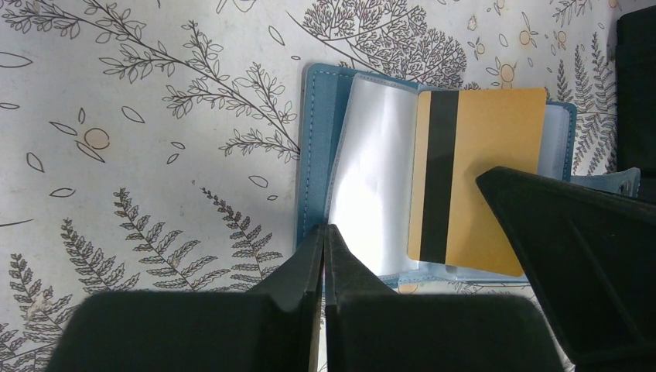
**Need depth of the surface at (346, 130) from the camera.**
Roughly 14.8cm.

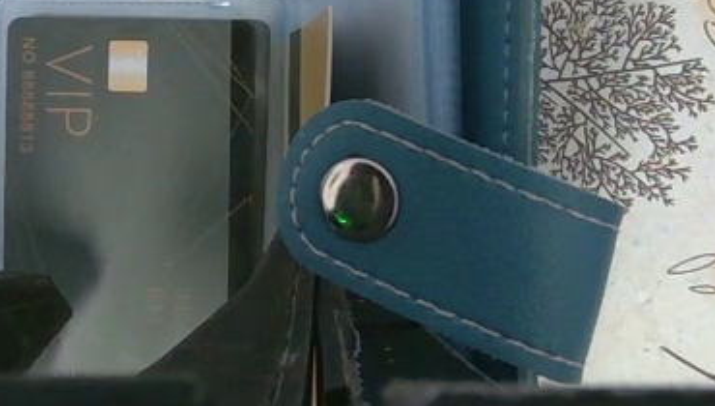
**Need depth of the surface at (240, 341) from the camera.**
Roughly 9.1cm.

